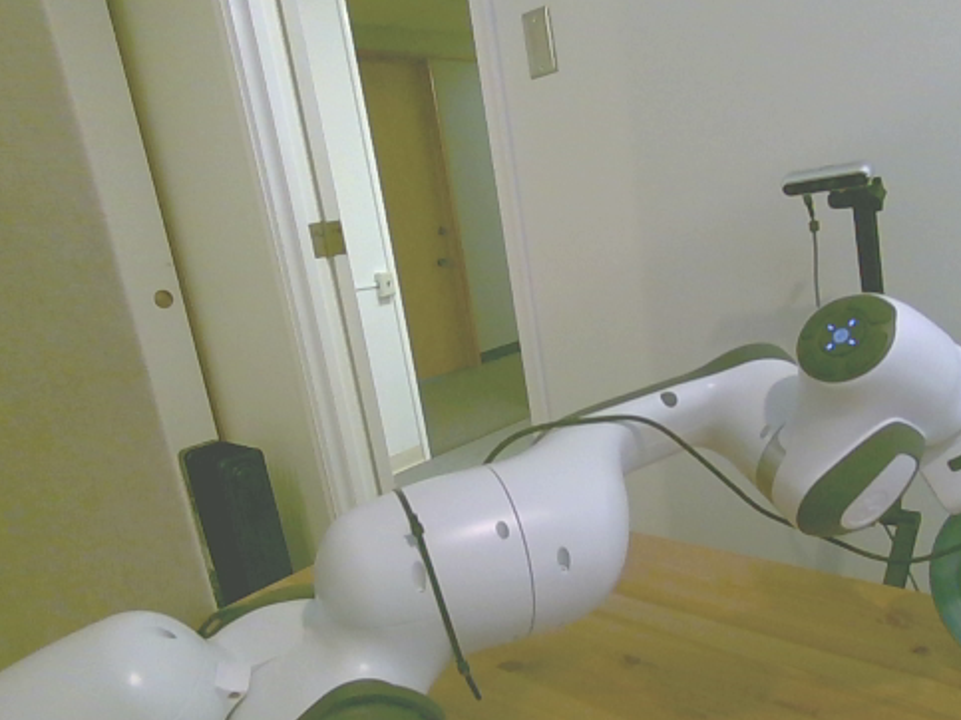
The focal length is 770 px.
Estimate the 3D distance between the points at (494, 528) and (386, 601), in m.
0.068
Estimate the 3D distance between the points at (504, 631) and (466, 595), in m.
0.039
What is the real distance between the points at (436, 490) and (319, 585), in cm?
8.1
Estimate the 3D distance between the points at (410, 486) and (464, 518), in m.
0.042
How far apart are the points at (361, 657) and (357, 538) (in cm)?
6.2
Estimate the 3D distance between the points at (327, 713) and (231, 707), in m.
0.071
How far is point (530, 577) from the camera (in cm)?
43.1
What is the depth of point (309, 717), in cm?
38.3
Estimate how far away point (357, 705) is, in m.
0.389
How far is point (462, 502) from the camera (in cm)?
43.3
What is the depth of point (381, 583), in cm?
40.5
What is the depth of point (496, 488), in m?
0.443
